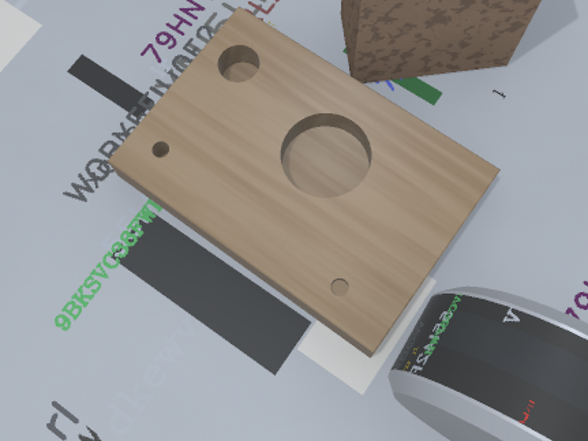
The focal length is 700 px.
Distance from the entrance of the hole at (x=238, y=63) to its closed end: 0.5 inches
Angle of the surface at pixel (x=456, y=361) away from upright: 45°
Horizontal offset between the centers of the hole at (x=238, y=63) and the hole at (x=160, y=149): 1.8 inches
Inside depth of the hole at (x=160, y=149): 0.5 inches
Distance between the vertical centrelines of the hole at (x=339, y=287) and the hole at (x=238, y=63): 3.7 inches
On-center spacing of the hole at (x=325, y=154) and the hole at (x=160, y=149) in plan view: 2.4 inches
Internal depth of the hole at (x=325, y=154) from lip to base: 0.5 inches
